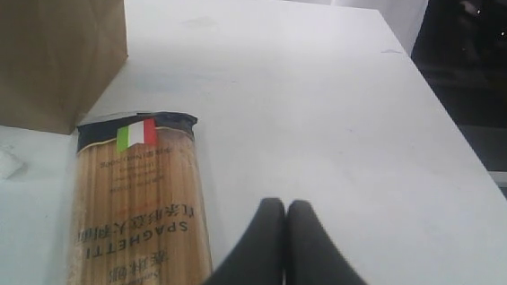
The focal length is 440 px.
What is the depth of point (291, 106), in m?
0.475
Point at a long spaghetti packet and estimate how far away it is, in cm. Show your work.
Position in the image: (140, 256)
Edges: (72, 230), (206, 230)
Size in pixels = 206 - 72 = 134 px
True size ~ 8.6 cm
Distance from the camera = focal length * true size / size in pixels = 440 * 8.6 / 134 = 28.2 cm
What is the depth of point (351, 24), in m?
0.693
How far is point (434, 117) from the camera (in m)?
0.489
